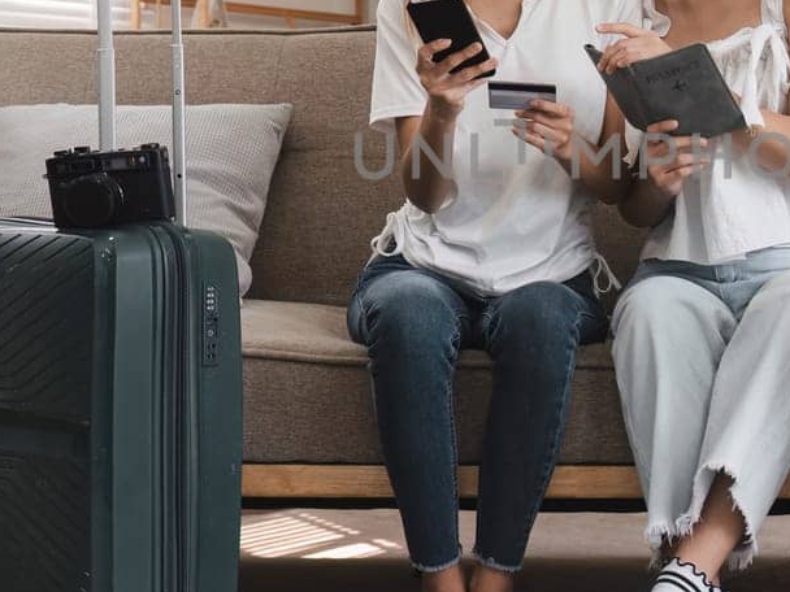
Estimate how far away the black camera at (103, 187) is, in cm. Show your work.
Opposite edges: (48, 191), (173, 183)
True size ≈ 13.1 cm
Size in the image = √((173 - 48)² + (191 - 183)²) = 125 px
Focal length ≈ 1710 px
Distance from the camera = focal length × true size / size in the image = 1710 × 13.1 / 125 = 179.2 cm
